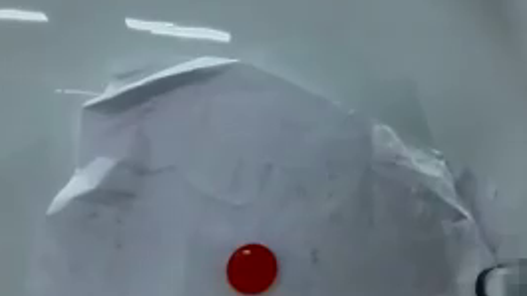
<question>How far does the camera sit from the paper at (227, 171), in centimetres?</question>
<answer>17.3 centimetres</answer>
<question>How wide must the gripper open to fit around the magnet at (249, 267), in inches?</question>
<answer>1.2 inches</answer>
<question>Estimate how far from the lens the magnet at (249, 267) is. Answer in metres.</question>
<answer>0.177 metres</answer>
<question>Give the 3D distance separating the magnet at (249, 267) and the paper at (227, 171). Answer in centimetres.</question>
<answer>5.9 centimetres</answer>
